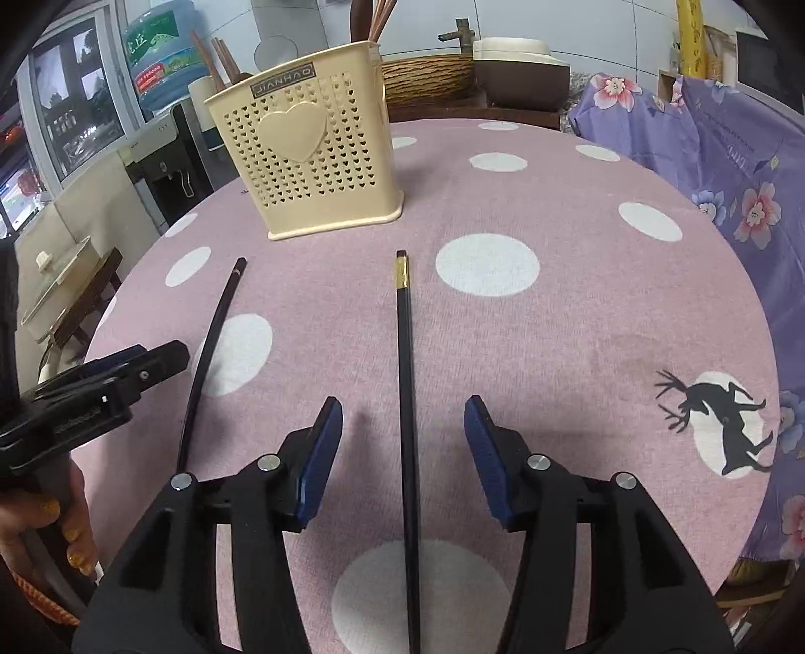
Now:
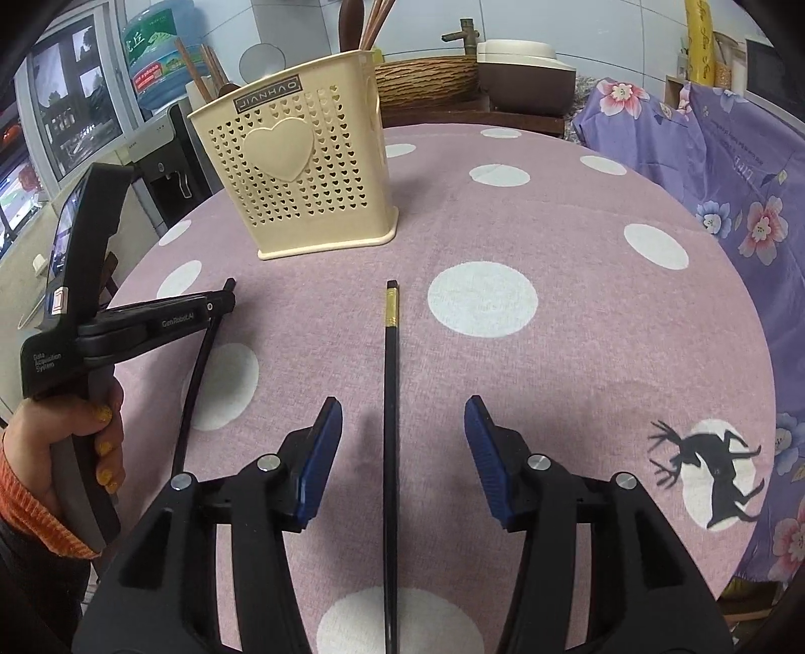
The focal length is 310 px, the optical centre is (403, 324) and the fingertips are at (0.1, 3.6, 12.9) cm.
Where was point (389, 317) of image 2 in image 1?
[400, 281]
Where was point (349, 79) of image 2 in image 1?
[360, 66]
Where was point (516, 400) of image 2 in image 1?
[526, 350]
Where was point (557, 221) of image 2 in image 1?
[555, 200]
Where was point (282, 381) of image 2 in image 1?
[296, 343]
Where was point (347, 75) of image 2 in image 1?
[358, 62]
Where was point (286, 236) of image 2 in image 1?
[297, 216]
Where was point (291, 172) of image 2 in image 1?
[304, 153]
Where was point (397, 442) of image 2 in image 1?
[413, 392]
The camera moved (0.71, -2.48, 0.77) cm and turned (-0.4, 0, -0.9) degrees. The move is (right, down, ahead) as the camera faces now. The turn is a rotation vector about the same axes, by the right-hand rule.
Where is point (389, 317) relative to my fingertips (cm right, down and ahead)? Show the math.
Match in image 1: (400, 281)
Lens distortion: small
Without the rotation = (400, 281) rotated by (0.4, 0, 0.9) degrees = (401, 279)
Parallax in y = 279 - 317 = -38 px
Pixels from centre = 279 - 324 = -45 px
Depth = (focal length · move down - pixels from centre · move ahead) / parallax = (310 · (-2.48) - (-45) · 0.77) / (-38) = (-768.8 - (-34.65)) / (-38) = -734.15 / (-38) = 19.3 cm
Right of the camera = (x - centre x) · depth / focal length = (389 - 403) · 19.3 / 310 = -0.9 cm
Down from the camera = (y - centre y) · depth / focal length = (317 - 324) · 19.3 / 310 = -0.4 cm
From the fingertips = (right, down, depth) - fingertips = (-0.9, -0.4, 19.3) - (0.1, 3.6, 12.9) = (-1.0, -4.0, 6.4) cm
Is that point where the fingertips would close? no
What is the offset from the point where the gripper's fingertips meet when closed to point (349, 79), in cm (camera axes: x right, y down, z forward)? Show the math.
Match in image 1: (360, 66)
Lens distortion: too large to triangulate
Depth ≈ 14.6 cm
Right of the camera ≈ -3.3 cm
Down from the camera ≈ -15.3 cm
From the fingertips = (right, down, depth) - fingertips = (-3.3, -15.3, 14.6) - (0.1, 3.6, 12.9) = (-3.4, -18.9, 1.7) cm
Is that point where the fingertips would close? no
